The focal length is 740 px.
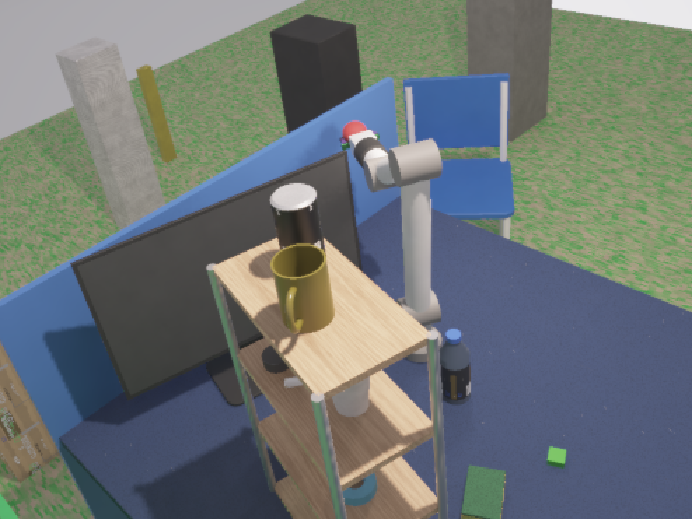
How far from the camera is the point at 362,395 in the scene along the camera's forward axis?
1069mm

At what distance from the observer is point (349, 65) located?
97.13 inches

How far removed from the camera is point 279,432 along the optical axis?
131.9 centimetres

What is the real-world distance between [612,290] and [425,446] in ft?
2.12

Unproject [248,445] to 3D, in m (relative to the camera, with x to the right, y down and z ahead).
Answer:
(-0.205, 0.391, 1.551)

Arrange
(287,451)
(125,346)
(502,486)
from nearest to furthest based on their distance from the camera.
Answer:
(287,451), (502,486), (125,346)

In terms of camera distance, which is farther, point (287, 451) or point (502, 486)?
point (502, 486)

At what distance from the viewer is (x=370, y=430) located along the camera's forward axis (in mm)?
1073

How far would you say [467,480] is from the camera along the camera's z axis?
4.572 ft

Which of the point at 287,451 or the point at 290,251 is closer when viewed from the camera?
the point at 290,251

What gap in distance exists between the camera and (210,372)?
171.6cm

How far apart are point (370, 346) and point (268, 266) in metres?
0.24

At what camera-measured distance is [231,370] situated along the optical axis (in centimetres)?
171.6

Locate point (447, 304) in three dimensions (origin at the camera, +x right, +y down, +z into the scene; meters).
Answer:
(0.249, 0.110, 1.829)

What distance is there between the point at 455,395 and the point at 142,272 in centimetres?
69.2

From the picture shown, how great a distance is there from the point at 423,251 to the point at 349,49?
3.881 ft

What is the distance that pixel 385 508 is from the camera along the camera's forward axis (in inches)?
46.44
